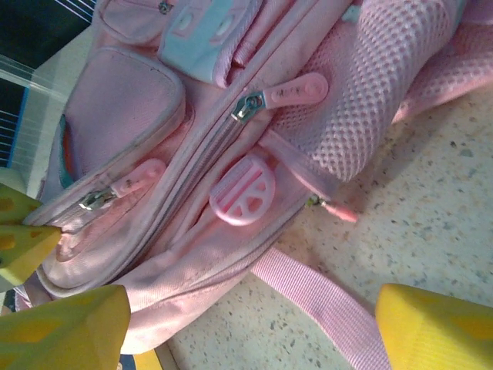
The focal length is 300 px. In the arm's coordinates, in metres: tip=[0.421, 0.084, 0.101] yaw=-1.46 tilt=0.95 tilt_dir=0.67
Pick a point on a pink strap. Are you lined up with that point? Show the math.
Pink strap: at (323, 304)
Spot straight below the gripper: (351, 291)
Offset right in the image ≈ -0.016 m
Offset up in the image ≈ -0.007 m
Image right, in the arm's axes = (cos(yaw), sin(yaw)) = (cos(-1.46), sin(-1.46)) = (0.111, -0.994)
Image up, in the arm's axes = (-sin(yaw), cos(yaw)) = (0.994, 0.111)
Move = offset right × image right + offset up × image up = -0.016 × (0.111, -0.994) + (-0.007) × (0.994, 0.111) = (-0.009, 0.015) m
New position = tip + move = (0.421, 0.084) + (-0.009, 0.015) = (0.412, 0.099) m
Length of the move = √((-0.009)² + 0.015²) = 0.017 m
Lined up (within 0.02 m)? 0.017 < 0.02, so yes
